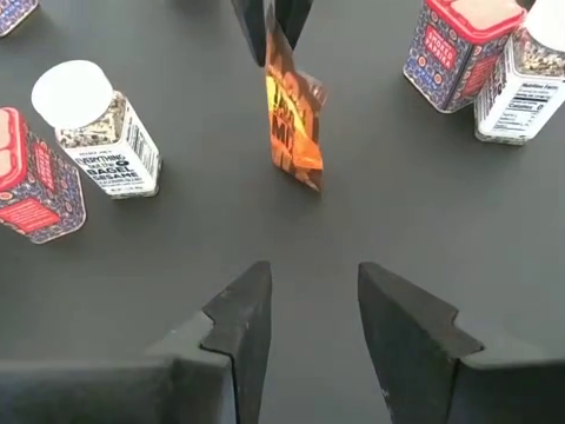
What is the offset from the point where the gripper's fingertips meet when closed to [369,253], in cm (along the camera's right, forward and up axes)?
(5.4, 17.0, -1.2)

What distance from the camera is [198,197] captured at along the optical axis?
0.311m

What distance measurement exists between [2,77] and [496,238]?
48.9cm

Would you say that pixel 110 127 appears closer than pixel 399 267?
Yes

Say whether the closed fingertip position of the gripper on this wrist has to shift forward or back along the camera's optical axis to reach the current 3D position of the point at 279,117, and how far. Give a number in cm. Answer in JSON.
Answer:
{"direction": "forward", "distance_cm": 15.0}

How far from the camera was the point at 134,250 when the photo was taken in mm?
293

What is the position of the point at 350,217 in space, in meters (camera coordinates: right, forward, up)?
(0.051, 0.293, -0.004)

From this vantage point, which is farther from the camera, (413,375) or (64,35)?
(64,35)

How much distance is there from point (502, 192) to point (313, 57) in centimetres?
20.8

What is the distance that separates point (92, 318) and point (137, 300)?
1.34 inches

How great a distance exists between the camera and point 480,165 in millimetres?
305

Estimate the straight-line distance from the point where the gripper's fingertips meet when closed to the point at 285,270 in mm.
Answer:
171

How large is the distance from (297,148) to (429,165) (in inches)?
4.71

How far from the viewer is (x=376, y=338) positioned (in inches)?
3.53

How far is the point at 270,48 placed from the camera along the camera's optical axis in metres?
0.220

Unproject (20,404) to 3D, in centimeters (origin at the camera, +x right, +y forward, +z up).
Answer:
(-2.5, 3.6, -1.9)

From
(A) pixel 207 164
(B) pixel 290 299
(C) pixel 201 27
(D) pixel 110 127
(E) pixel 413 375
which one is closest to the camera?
(E) pixel 413 375

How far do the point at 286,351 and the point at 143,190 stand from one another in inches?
6.51

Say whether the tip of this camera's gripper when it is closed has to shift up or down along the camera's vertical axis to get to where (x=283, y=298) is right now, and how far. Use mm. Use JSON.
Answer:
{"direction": "down", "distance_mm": 42}

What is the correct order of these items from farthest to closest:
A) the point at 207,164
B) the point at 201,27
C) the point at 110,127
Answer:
the point at 201,27 > the point at 207,164 > the point at 110,127

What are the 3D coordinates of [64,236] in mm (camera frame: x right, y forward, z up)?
(-176, 303, -19)

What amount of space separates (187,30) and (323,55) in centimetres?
15.0

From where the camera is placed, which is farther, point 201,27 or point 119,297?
point 201,27

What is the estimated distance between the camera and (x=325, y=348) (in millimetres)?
252

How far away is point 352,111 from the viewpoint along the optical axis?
1.110 feet

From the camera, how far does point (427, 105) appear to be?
0.335 metres

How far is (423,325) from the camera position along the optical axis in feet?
0.226
